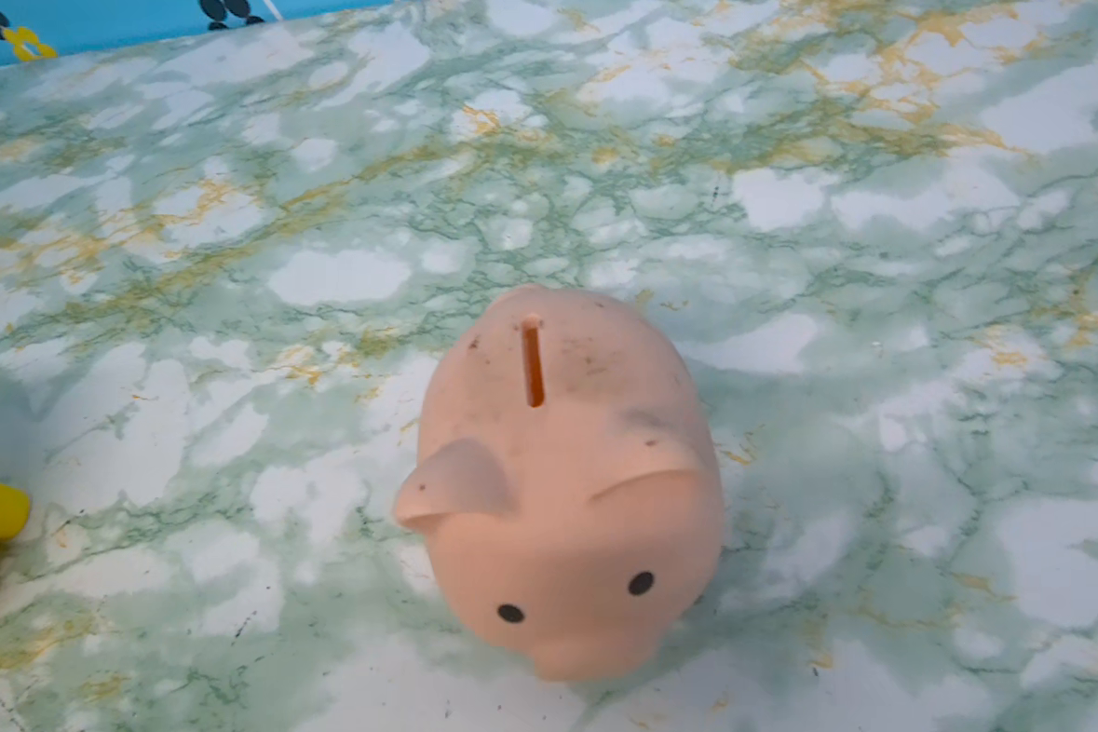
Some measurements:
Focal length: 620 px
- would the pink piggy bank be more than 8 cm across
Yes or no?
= yes
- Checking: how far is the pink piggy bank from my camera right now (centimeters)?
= 16
